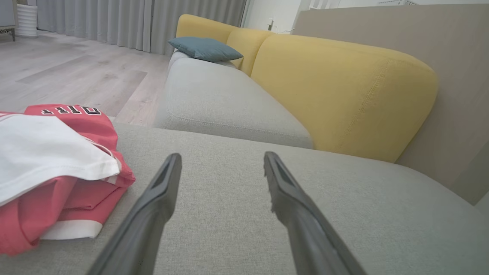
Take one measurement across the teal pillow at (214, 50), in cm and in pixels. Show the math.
Real size ≈ 65.5 cm
Edge pixels: (168, 40), (242, 57)
Apparent size = √((242 - 168)² + (57 - 40)²) = 76 px
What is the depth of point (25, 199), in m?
0.17
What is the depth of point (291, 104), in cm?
101.0
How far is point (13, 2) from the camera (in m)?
2.05
